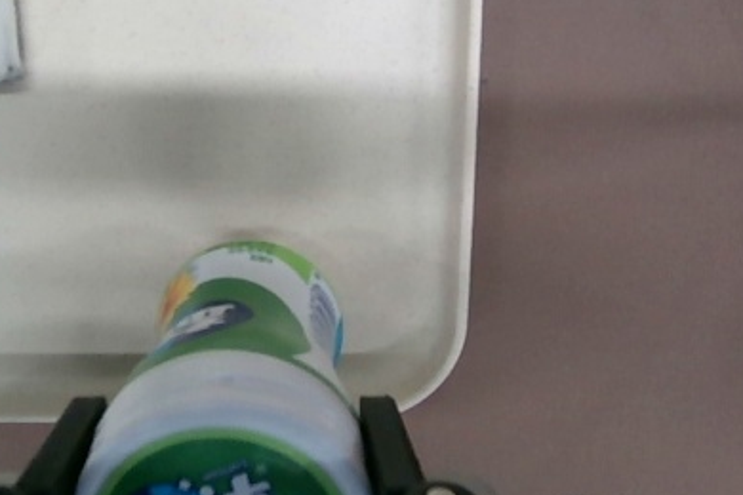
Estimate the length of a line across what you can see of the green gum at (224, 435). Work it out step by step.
Actual size ≈ 4.7 cm
Edge pixels: (94, 435), (359, 435)
Size in the image = 359 − 94 = 265 px
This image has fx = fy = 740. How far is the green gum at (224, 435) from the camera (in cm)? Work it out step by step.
Depth = focal length × actual size / size in the image = 740 × 4.7 / 265 = 13.1 cm
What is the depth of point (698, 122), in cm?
22.3
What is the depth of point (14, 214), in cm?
23.2
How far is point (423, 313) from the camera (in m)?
0.237
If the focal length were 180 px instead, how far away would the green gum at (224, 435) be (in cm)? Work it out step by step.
Depth = focal length × actual size / size in the image = 180 × 4.7 / 265 = 3.2 cm
